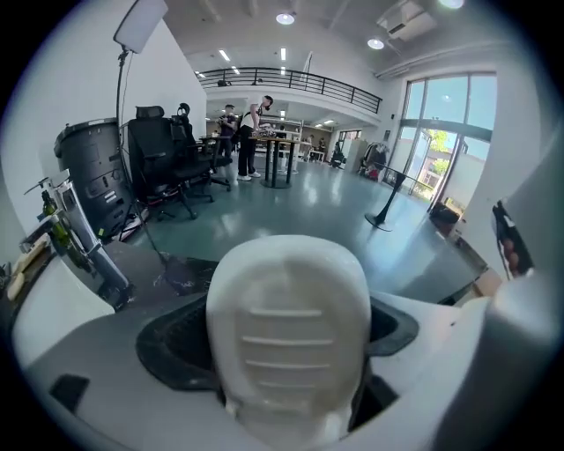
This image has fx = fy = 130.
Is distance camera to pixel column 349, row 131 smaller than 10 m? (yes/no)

yes

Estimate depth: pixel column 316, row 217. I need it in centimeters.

Depth: 162 cm.

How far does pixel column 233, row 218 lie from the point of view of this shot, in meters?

Estimated at 1.37 m.

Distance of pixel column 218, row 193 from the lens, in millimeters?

It's roughly 1834 mm from the lens.

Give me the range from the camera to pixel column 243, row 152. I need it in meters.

Roughly 2.14 m.

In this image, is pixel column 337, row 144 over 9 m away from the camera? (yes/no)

no

